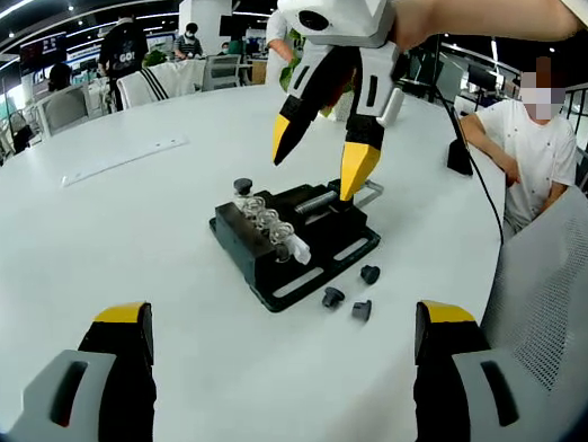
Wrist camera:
Estimate the distance between the camera and the spot at (258,397). Round it.

Around 0.13 metres.

What is the distance between the camera and the spot at (252,153)? Round it.

The depth is 0.43 metres.

What is the range offset of the spot at (126,77) behind the spot at (339,295)? Round it.

By about 0.53 metres.

How far does the camera sit from the spot at (229,237)? Round it.

Its depth is about 0.21 metres.

What is the distance between the camera and the spot at (267,197)? Round it.

The spot at (267,197) sits about 0.25 metres away.

